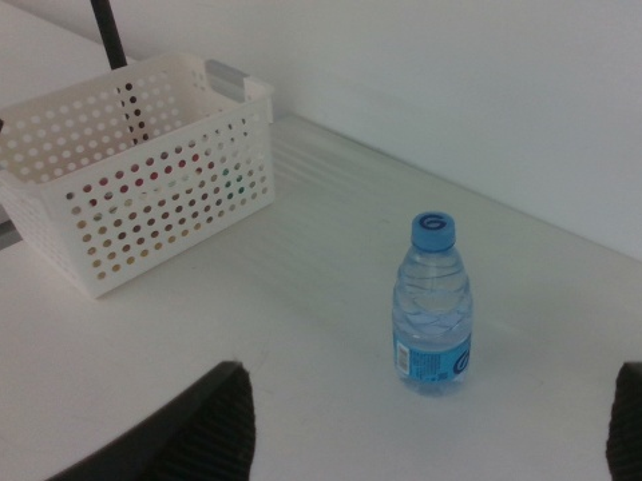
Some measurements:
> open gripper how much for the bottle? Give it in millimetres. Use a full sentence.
The estimated width of the bottle is 60 mm.
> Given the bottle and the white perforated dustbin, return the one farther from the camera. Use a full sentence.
Between the bottle and the white perforated dustbin, the more distant from the lens is the white perforated dustbin.
